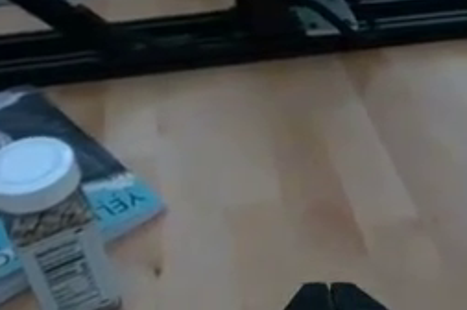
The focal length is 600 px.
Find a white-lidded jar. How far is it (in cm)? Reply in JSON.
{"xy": [32, 176], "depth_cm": 28.5}
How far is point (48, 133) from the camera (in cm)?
48.1
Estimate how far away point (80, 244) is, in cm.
31.2
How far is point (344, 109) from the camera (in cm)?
50.5
